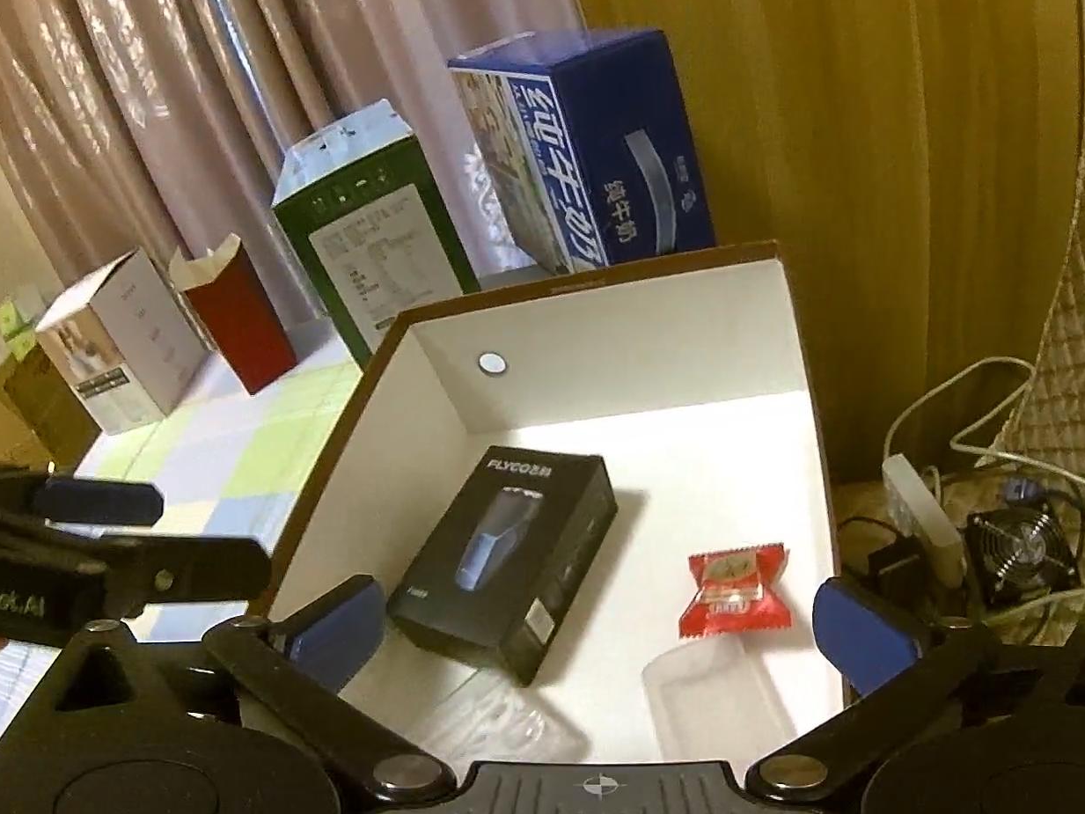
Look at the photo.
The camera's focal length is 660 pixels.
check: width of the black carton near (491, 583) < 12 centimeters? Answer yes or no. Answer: Yes.
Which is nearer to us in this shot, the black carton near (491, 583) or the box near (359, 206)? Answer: The black carton.
